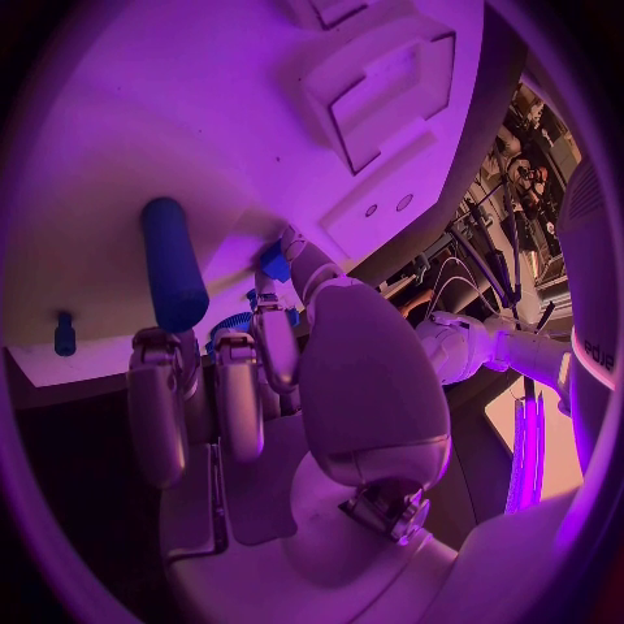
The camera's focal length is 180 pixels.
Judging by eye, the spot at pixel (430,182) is 147 millimeters from the camera.
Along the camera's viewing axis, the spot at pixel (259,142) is 62 millimeters out.
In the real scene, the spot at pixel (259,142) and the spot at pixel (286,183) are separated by 29 millimeters, point to point.
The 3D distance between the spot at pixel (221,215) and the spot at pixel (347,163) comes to 61 millimeters.
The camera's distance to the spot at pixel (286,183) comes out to 89 millimeters.
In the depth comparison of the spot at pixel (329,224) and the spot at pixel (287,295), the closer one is the spot at pixel (329,224).
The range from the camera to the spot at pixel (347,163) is 68 millimeters.
